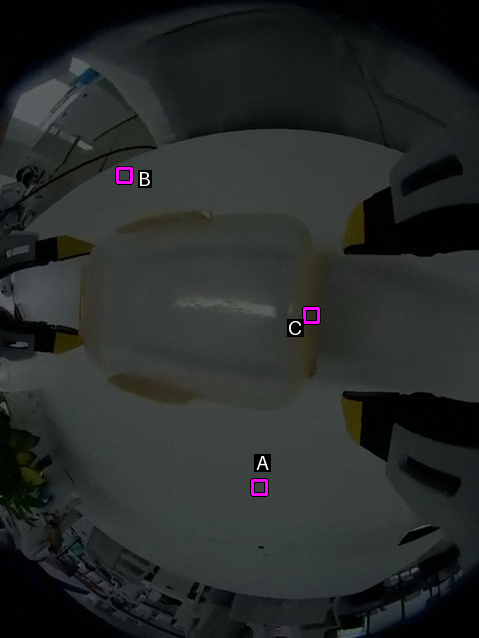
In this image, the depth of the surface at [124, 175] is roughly 20.9 cm.
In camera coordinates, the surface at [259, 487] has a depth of 18.7 cm.
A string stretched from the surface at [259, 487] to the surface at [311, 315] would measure 20.1 cm.
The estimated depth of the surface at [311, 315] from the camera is 16.7 cm.
